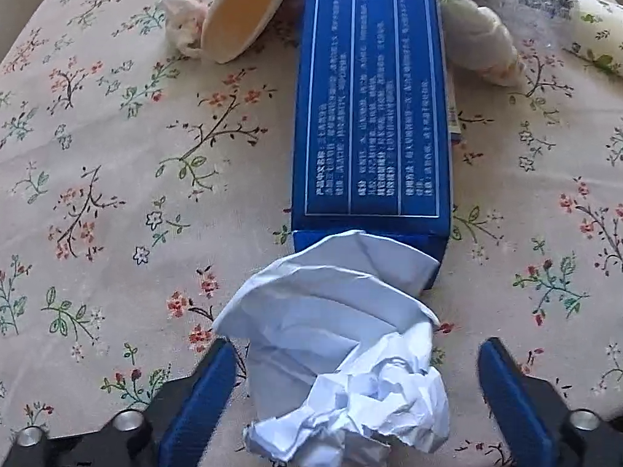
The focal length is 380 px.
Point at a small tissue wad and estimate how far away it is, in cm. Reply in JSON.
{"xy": [340, 391], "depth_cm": 10.1}
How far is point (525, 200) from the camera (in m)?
0.181
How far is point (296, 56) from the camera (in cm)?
20.0
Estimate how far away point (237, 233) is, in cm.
16.5
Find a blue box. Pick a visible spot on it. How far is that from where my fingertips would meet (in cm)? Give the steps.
Where the fingertips would meet: pixel (358, 347), depth ≈ 13.1 cm
Blue box: pixel (371, 111), depth ≈ 12.8 cm
Forward = object depth - fingertip depth = 12.8 - 13.1 = -0.3 cm
Right of the fingertips ≈ 0.5 cm
Down from the fingertips ≈ -8.3 cm
Distance = √(forward² + right² + down²) = √((-0.3)² + 0.5² + (-8.3)²) = 8.3 cm
